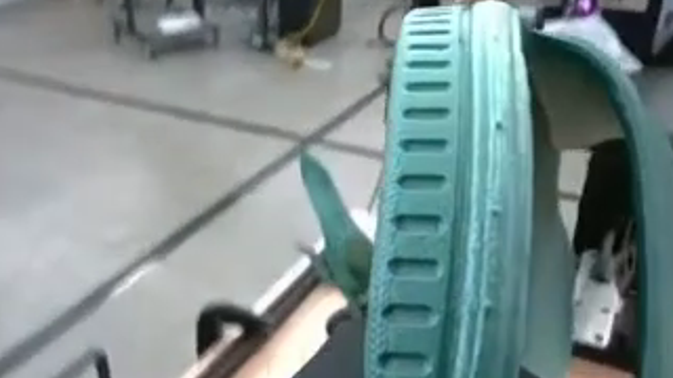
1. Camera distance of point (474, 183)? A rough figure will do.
From the viewpoint of this photo, point (474, 183) is 88 millimetres away.
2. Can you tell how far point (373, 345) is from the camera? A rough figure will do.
The image puts point (373, 345) at a depth of 82 millimetres.
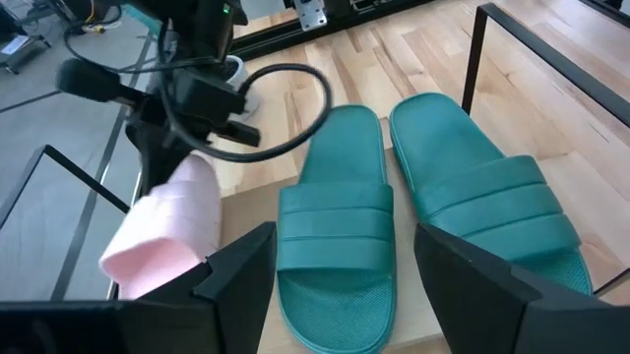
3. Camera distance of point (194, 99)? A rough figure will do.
From the viewpoint of this photo, point (194, 99) is 267 millimetres away.
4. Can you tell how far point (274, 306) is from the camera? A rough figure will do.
The image puts point (274, 306) at a depth of 316 millimetres.
